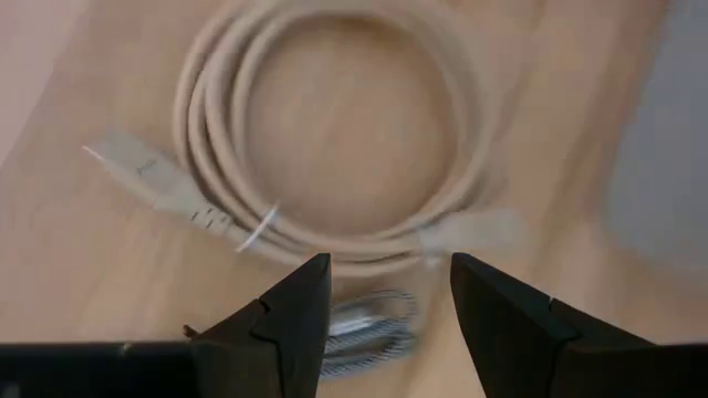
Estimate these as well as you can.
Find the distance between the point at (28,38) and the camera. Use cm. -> 13.6 centimetres
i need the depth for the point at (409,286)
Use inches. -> 7.0 inches
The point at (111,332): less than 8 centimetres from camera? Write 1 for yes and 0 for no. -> 0
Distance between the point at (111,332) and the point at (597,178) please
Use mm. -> 258 millimetres
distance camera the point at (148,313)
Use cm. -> 14.7 centimetres
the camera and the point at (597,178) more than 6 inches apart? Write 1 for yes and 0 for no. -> 1
